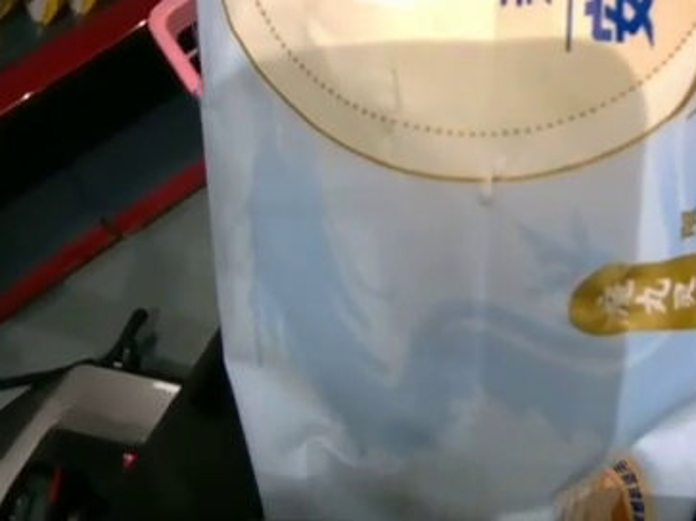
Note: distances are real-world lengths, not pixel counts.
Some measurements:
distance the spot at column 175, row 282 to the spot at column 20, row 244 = 26.2 centimetres.
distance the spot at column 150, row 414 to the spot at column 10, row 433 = 20.3 centimetres.
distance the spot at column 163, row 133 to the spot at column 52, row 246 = 27.2 centimetres.
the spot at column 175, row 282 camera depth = 122.2 centimetres.
